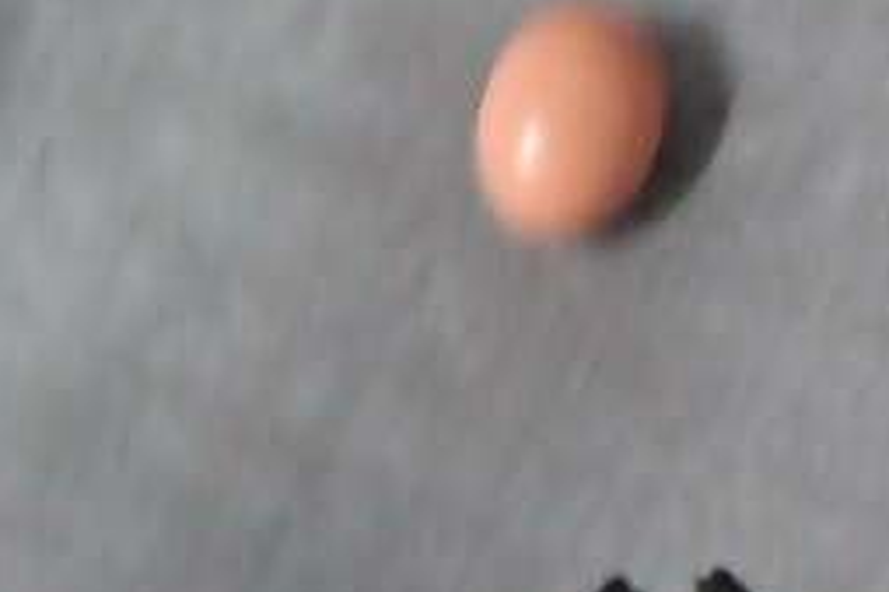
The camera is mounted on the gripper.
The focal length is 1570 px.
**need width of the egg
In m, please. Reply in plain English.**
Just about 0.044 metres.

**depth of the egg
In m, please. Reply in plain English.**
Around 0.359 metres.

